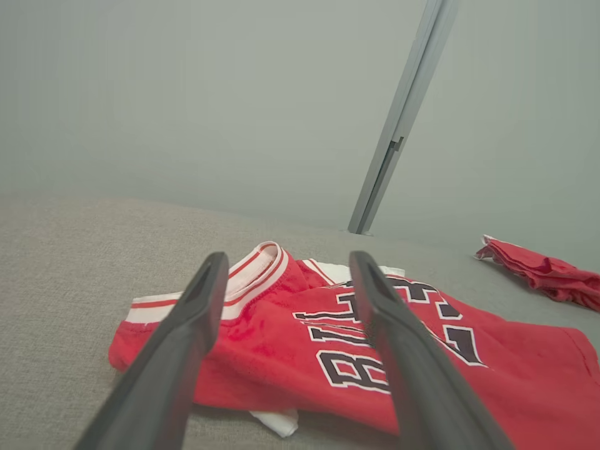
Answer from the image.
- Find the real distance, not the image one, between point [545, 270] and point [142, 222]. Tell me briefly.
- Around 56.2 centimetres, point to point.
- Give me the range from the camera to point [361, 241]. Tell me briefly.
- Estimated at 48.5 centimetres.
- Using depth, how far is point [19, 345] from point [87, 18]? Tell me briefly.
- I'd say 63.6 centimetres.
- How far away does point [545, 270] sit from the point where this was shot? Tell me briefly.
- It's roughly 43.8 centimetres from the lens.
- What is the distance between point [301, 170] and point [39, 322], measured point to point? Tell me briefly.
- That's roughly 60.2 centimetres.
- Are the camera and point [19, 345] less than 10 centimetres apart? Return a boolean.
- False
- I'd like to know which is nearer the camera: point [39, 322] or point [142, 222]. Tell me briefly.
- Point [39, 322] is the nearer one.
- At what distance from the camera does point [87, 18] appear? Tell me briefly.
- 56.8 centimetres, roughly.
